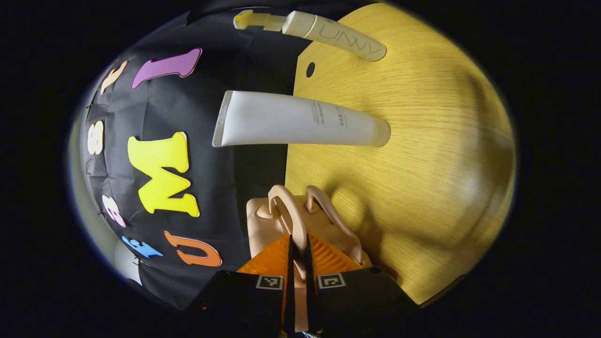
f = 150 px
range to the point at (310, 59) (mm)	324
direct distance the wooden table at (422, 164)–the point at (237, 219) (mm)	576
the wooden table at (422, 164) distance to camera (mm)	121
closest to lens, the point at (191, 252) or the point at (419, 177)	point at (419, 177)
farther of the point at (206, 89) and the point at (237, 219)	point at (237, 219)
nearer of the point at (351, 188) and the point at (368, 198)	point at (368, 198)
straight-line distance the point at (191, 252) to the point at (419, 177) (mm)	887
